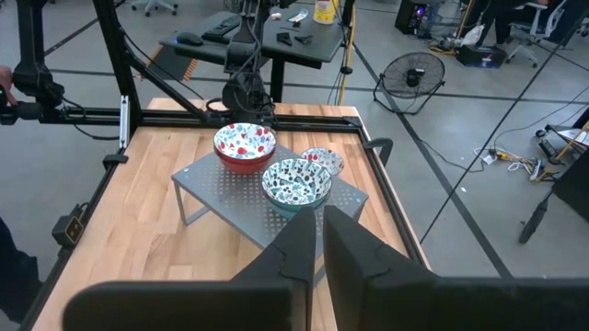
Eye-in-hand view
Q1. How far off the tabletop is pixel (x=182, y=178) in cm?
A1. 14.5

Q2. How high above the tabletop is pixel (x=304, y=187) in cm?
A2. 22.1

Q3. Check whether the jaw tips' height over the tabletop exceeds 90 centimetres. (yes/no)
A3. No.

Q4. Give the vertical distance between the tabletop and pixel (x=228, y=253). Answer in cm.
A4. 0.0

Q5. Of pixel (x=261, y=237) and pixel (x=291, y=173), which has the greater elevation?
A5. pixel (x=291, y=173)

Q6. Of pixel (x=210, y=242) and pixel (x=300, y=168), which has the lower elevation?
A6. pixel (x=210, y=242)

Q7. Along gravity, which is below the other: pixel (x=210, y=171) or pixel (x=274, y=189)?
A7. pixel (x=210, y=171)

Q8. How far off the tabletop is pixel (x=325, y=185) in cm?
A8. 22.6

